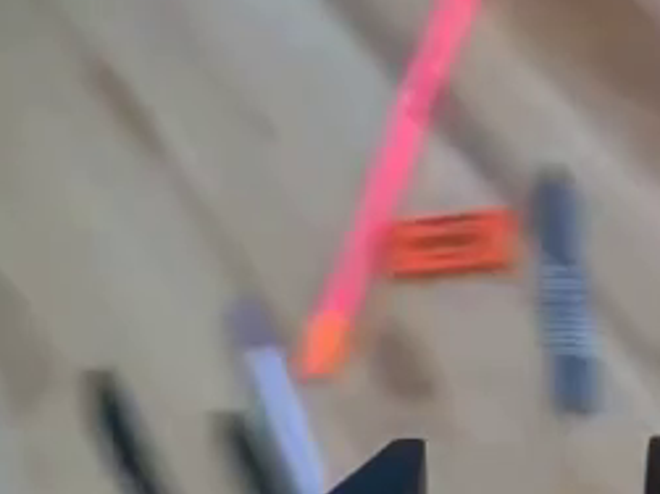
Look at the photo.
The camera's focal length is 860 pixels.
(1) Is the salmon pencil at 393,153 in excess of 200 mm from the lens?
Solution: Yes
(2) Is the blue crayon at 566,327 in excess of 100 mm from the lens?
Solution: Yes
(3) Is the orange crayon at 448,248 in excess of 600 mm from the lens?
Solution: No
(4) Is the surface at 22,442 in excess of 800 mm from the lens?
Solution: No
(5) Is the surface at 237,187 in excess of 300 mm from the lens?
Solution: Yes
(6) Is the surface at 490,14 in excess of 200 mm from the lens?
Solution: Yes
